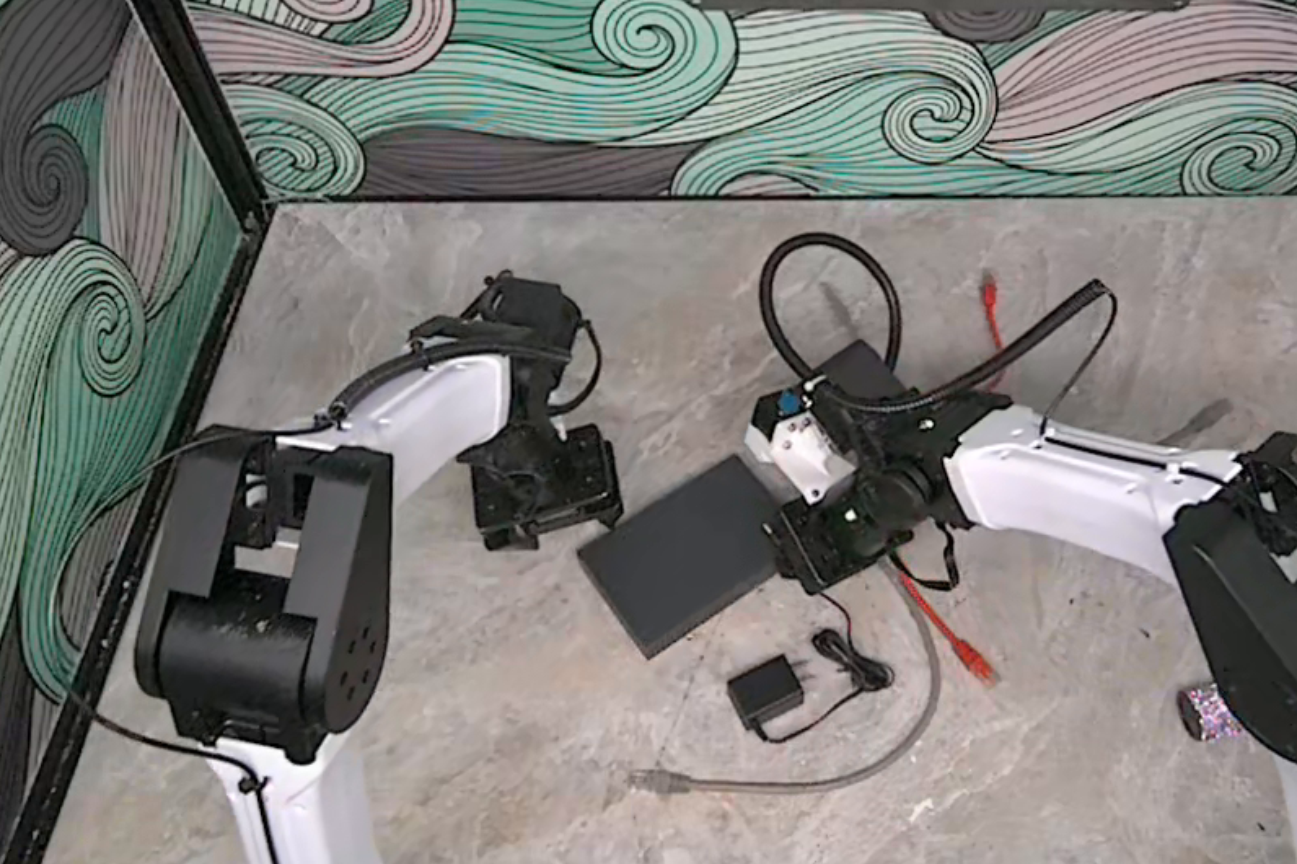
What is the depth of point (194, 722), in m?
0.530
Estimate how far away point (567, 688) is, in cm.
90.7
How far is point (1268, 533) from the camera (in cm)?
58.3
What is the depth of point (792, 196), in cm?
128.0
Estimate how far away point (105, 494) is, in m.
1.018
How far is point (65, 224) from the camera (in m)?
0.964
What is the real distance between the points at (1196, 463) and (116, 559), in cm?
90.5
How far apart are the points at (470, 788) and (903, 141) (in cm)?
74.8
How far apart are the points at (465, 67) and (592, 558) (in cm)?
51.6
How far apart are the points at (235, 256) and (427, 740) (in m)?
0.627
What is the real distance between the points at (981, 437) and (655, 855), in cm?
38.9
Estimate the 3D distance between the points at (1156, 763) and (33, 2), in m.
1.035
